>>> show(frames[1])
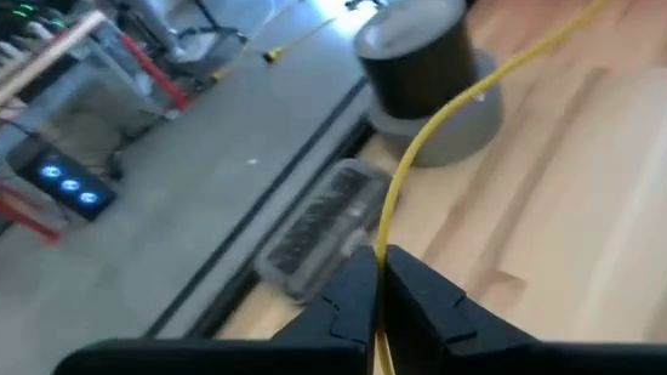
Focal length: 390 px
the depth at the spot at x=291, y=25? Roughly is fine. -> Roughly 3121 millimetres.
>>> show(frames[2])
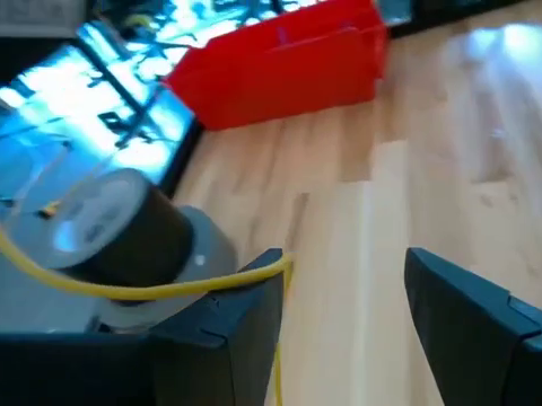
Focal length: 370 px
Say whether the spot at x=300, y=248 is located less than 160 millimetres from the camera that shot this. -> No.
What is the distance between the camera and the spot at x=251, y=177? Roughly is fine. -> Roughly 475 millimetres.
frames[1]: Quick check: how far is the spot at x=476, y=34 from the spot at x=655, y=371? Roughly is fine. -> Roughly 576 millimetres.
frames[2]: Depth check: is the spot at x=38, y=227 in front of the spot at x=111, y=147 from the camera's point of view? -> Yes.
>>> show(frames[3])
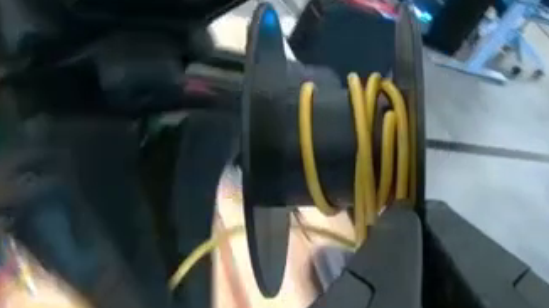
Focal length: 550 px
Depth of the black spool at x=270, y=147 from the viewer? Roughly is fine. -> Roughly 126 millimetres.
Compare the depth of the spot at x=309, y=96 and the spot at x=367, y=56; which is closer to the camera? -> The spot at x=309, y=96.
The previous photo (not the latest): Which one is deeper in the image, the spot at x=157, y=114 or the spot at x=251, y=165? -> The spot at x=157, y=114.
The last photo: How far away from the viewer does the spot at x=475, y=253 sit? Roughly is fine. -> Roughly 75 millimetres.
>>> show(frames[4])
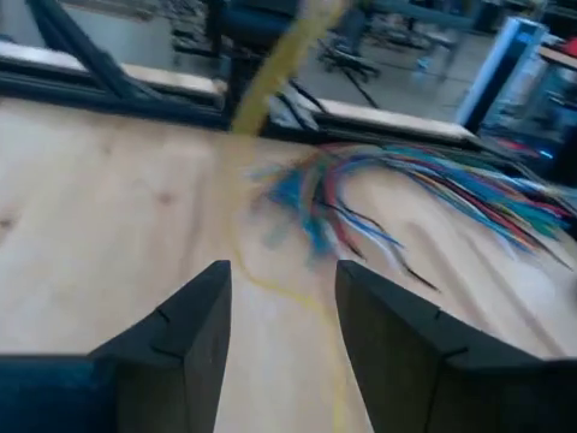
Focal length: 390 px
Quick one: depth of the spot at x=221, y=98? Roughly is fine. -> Roughly 452 millimetres.
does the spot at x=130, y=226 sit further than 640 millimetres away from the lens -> No.
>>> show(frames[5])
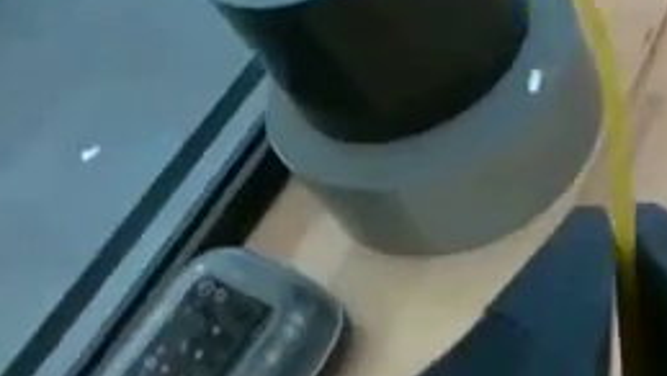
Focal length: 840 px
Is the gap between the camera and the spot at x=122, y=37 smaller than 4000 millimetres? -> Yes.
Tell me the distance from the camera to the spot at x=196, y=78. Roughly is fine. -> Roughly 2002 millimetres.
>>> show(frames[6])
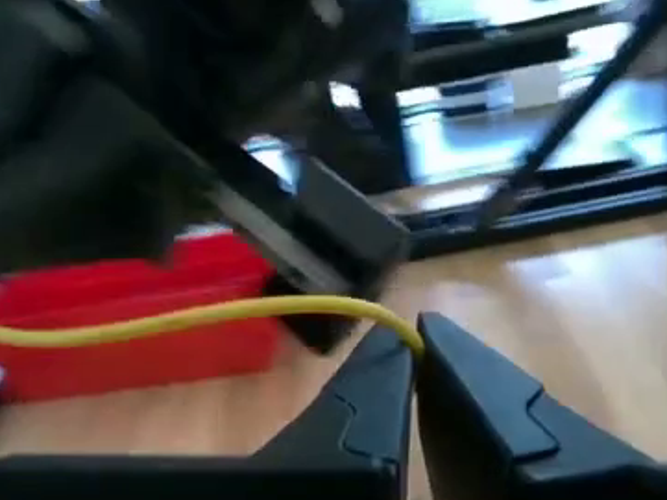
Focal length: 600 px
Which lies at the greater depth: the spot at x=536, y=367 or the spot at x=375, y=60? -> The spot at x=536, y=367.
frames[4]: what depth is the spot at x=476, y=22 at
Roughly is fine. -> Roughly 4100 millimetres.
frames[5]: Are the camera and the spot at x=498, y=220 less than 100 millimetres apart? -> No.
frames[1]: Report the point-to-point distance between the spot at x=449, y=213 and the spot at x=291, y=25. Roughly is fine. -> Roughly 3070 millimetres.
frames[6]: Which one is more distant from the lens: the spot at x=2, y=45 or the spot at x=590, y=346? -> The spot at x=590, y=346.
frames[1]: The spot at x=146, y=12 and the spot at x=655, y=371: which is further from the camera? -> The spot at x=146, y=12.
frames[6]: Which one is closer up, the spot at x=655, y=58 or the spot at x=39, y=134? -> The spot at x=39, y=134.
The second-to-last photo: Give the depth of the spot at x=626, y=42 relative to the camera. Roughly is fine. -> Roughly 360 millimetres.
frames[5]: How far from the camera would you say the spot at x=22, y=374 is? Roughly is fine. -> Roughly 1651 millimetres.
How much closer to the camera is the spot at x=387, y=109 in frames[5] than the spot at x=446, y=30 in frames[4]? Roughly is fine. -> 4075 millimetres.
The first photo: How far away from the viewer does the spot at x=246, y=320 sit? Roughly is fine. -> Roughly 387 millimetres.
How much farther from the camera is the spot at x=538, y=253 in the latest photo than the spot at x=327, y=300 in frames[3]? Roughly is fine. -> 564 millimetres.
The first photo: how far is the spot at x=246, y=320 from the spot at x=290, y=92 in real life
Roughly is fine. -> Roughly 2155 millimetres.
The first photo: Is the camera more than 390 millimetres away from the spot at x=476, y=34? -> Yes.
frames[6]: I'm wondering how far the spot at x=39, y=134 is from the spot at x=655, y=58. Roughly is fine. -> Roughly 613 millimetres.
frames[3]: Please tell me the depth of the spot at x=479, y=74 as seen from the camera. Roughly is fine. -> Roughly 3320 millimetres.
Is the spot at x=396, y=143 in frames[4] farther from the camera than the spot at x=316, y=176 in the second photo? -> Yes.
